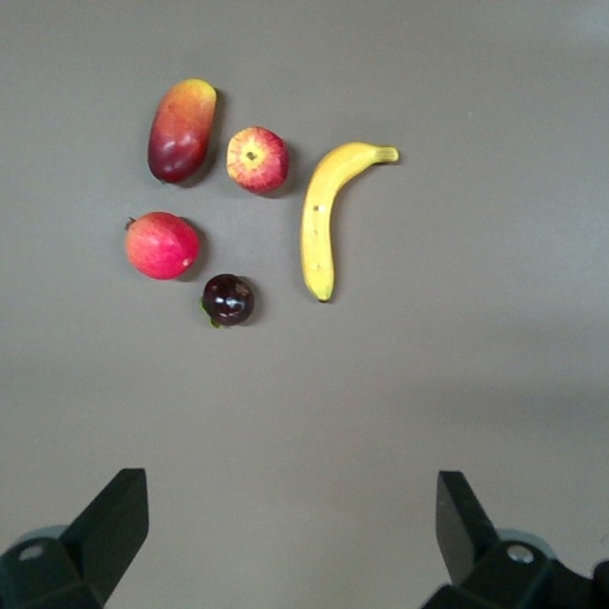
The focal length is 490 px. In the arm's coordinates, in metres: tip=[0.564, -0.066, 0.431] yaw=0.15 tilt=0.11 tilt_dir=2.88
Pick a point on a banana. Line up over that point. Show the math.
Banana: at (326, 216)
Going straight down, the gripper lands at: (349, 344)
Gap right in the image ≈ -0.021 m
Gap up in the image ≈ 0.148 m
Image right, in the arm's axes = (cos(yaw), sin(yaw)) = (cos(0.15), sin(0.15)) = (0.989, 0.149)
Image up, in the arm's axes = (-sin(yaw), cos(yaw)) = (-0.149, 0.989)
Move = gap right × image right + gap up × image up = -0.021 × (0.989, 0.149) + 0.148 × (-0.149, 0.989) = (-0.043, 0.143) m
Target = tip + move = (0.564, -0.066) + (-0.043, 0.143) = (0.521, 0.077) m
Length of the move = √((-0.043)² + 0.143²) = 0.149 m
Already lined up (within 0.02 m)? 0.149 ≥ 0.02, so no
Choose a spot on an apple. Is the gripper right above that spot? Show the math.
Apple: at (255, 161)
Going straight down, the gripper lands at: (349, 344)
Gap right in the image ≈ -0.093 m
Gap up in the image ≈ 0.205 m
Image right, in the arm's axes = (cos(yaw), sin(yaw)) = (cos(0.15), sin(0.15)) = (0.989, 0.149)
Image up, in the arm's axes = (-sin(yaw), cos(yaw)) = (-0.149, 0.989)
Move = gap right × image right + gap up × image up = -0.093 × (0.989, 0.149) + 0.205 × (-0.149, 0.989) = (-0.123, 0.189) m
Target = tip + move = (0.564, -0.066) + (-0.123, 0.189) = (0.441, 0.123) m
Length of the move = √((-0.123)² + 0.189²) = 0.225 m
Lined up (within 0.02 m)? 0.225 ≥ 0.02, so no
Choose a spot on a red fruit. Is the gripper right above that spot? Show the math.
Red fruit: at (160, 245)
Going straight down, the gripper lands at: (349, 344)
Gap right in the image ≈ -0.203 m
Gap up in the image ≈ 0.119 m
Image right, in the arm's axes = (cos(yaw), sin(yaw)) = (cos(0.15), sin(0.15)) = (0.989, 0.149)
Image up, in the arm's axes = (-sin(yaw), cos(yaw)) = (-0.149, 0.989)
Move = gap right × image right + gap up × image up = -0.203 × (0.989, 0.149) + 0.119 × (-0.149, 0.989) = (-0.218, 0.087) m
Target = tip + move = (0.564, -0.066) + (-0.218, 0.087) = (0.346, 0.021) m
Length of the move = √((-0.218)² + 0.087²) = 0.235 m
Lined up (within 0.02 m)? 0.235 ≥ 0.02, so no
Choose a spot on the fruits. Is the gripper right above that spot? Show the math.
Fruits: at (229, 300)
Going straight down, the gripper lands at: (349, 344)
Gap right in the image ≈ -0.133 m
Gap up in the image ≈ 0.058 m
Image right, in the arm's axes = (cos(yaw), sin(yaw)) = (cos(0.15), sin(0.15)) = (0.989, 0.149)
Image up, in the arm's axes = (-sin(yaw), cos(yaw)) = (-0.149, 0.989)
Move = gap right × image right + gap up × image up = -0.133 × (0.989, 0.149) + 0.058 × (-0.149, 0.989) = (-0.140, 0.038) m
Target = tip + move = (0.564, -0.066) + (-0.140, 0.038) = (0.424, -0.028) m
Length of the move = √((-0.140)² + 0.038²) = 0.145 m
Lined up (within 0.02 m)? 0.145 ≥ 0.02, so no
